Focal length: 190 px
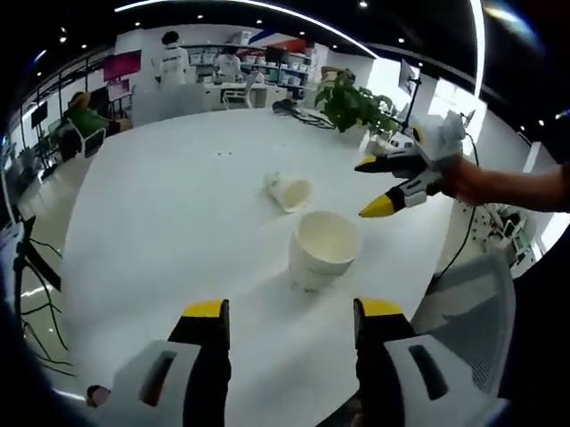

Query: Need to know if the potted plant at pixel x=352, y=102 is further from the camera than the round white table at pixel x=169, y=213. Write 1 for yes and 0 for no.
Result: 1
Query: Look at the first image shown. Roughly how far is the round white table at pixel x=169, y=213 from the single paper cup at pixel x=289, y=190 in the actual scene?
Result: Just about 0.239 m.
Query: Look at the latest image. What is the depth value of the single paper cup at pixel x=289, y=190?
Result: Close to 0.340 m.
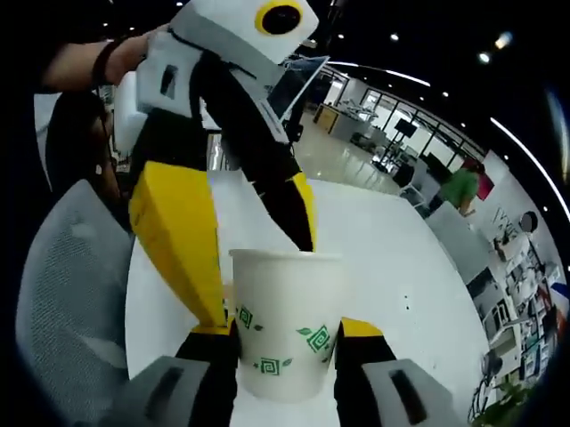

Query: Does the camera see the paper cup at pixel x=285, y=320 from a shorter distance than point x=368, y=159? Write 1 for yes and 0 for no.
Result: 1
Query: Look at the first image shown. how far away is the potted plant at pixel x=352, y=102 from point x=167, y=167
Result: Approximately 0.697 m.
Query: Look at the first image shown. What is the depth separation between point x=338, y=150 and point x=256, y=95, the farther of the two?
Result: About 2.062 m.
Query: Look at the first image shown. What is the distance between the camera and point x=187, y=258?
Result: Roughly 0.257 m.
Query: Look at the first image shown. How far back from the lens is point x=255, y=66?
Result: Close to 3.998 m.
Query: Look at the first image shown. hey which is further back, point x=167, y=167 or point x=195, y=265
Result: It would be point x=167, y=167.
